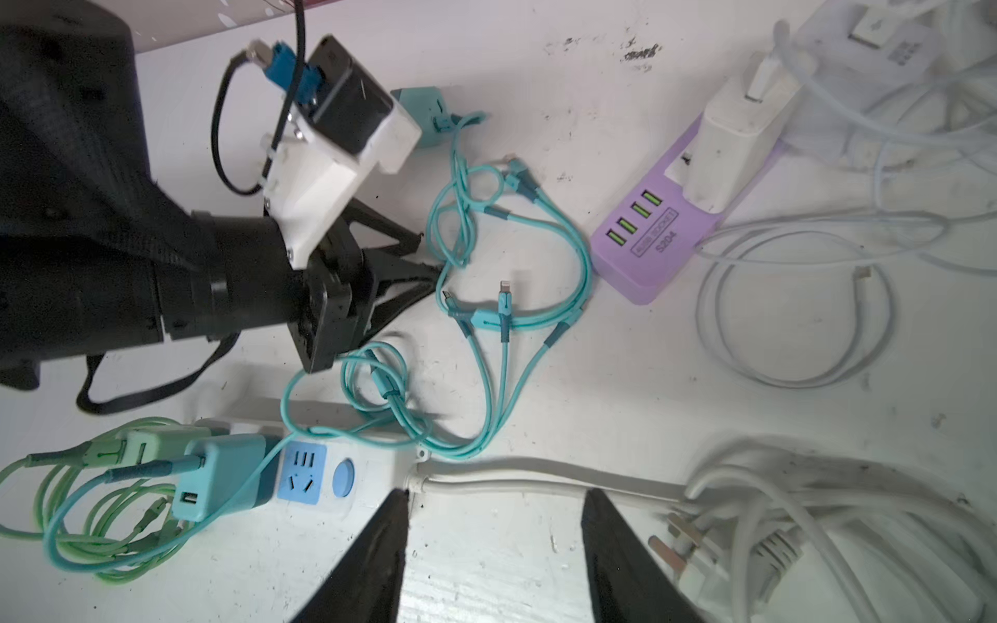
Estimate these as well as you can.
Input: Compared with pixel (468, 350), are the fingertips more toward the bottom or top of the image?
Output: bottom
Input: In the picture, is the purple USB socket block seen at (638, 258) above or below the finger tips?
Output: above
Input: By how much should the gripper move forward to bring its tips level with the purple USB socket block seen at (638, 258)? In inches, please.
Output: 5.2 inches
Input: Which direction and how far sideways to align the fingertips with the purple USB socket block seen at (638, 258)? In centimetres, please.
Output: 8.5 centimetres to the right
